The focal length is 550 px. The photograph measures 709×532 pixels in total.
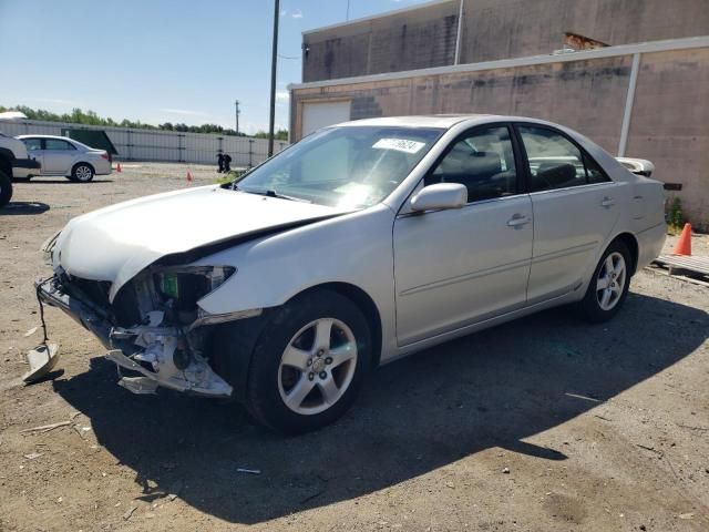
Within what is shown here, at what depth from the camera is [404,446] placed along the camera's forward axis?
9.42 ft

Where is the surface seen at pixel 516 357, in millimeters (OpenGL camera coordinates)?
(1217, -685, -4113)

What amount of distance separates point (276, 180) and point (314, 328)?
142cm

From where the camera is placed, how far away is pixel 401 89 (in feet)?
52.0

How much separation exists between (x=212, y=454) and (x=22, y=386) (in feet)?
4.89

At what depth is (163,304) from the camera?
108 inches

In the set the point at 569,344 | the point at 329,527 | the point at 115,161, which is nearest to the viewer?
the point at 329,527

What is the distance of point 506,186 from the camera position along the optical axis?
379 centimetres

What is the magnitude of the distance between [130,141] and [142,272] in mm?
39134

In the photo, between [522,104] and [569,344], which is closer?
[569,344]

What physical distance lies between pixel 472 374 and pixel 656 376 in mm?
1320

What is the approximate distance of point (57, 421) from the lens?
2988 millimetres

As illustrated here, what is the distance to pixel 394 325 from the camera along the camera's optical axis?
3143mm

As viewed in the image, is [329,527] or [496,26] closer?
[329,527]

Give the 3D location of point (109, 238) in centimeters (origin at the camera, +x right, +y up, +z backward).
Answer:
(-130, 14, -292)

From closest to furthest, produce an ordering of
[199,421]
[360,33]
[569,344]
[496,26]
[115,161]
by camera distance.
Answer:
1. [199,421]
2. [569,344]
3. [496,26]
4. [360,33]
5. [115,161]

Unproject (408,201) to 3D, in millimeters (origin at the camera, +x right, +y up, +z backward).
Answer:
(308, 371, -3145)

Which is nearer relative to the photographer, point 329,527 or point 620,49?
point 329,527

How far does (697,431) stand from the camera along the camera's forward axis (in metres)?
3.13

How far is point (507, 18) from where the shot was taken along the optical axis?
66.3ft

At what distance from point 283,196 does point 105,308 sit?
4.00ft

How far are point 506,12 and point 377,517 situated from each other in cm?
2146

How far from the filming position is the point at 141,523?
2.24m
